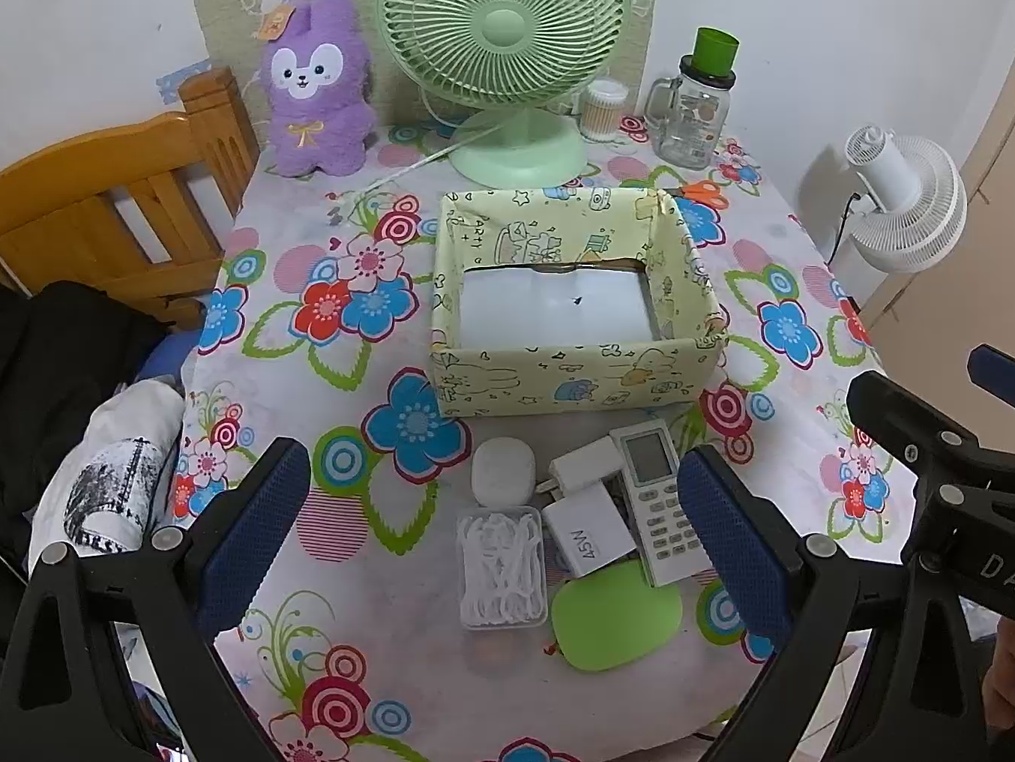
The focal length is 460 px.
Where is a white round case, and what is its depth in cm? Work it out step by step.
Pixel: (502, 472)
Edges: (471, 474), (535, 471)
Size in the image = √((535 - 471)² + (474 - 471)²) = 64 px
Physical size ≈ 4.6 cm
Distance from the camera = focal length × physical size / size in the image = 460 × 4.6 / 64 = 33.1 cm
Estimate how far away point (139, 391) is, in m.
0.522
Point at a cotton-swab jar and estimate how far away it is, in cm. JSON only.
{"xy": [602, 110], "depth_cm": 54.9}
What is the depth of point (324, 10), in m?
0.427
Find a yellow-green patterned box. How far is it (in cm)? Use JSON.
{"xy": [573, 380], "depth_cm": 30.2}
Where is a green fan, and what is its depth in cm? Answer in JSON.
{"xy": [504, 28], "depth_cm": 31.9}
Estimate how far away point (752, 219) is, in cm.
50.4
